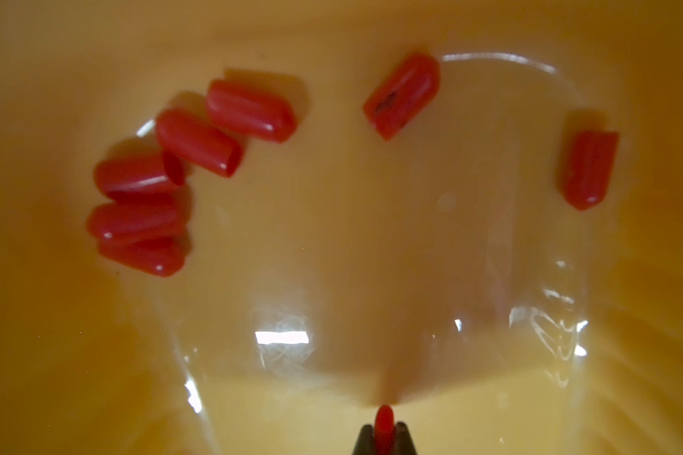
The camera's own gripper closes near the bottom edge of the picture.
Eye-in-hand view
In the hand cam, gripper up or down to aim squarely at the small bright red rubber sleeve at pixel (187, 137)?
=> up
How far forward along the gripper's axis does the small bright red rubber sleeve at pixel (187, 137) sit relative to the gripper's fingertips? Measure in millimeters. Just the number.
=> 13
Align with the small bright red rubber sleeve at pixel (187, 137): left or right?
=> left
